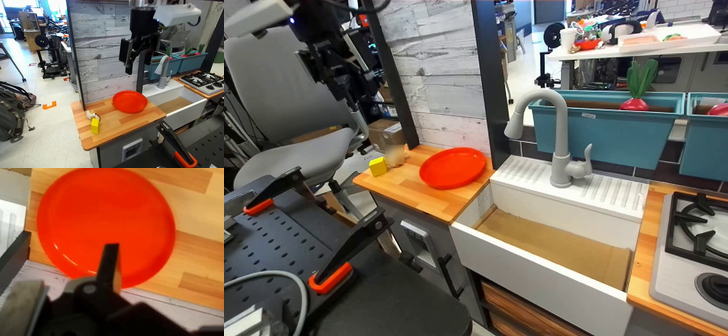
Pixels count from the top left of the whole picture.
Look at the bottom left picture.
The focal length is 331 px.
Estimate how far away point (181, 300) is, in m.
0.499
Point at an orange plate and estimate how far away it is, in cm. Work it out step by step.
Location: (105, 222)
Edge pixels: (36, 211), (175, 239)
Size in pixels = sqrt((175 - 36)^2 + (239 - 211)^2) = 142 px
Physical size ≈ 19.4 cm
Depth = focal length * physical size / size in pixels = 331 * 19.4 / 142 = 45.2 cm
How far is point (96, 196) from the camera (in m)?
0.445
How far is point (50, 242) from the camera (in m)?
0.466
